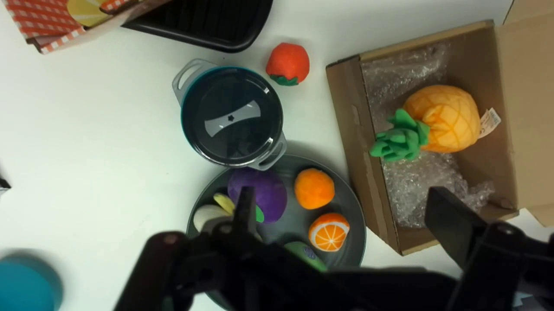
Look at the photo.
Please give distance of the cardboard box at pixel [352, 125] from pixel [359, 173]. 6.7 centimeters
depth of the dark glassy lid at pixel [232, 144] 35.8 centimeters
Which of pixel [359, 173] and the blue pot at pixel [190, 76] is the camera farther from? pixel [359, 173]
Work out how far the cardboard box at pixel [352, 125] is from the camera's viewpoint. 39.2 centimeters
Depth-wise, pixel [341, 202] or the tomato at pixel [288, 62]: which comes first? the tomato at pixel [288, 62]
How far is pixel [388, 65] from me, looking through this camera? 40.8 centimeters
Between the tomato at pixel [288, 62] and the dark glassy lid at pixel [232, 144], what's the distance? 12.6 centimeters
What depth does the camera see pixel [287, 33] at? 43.1 centimeters
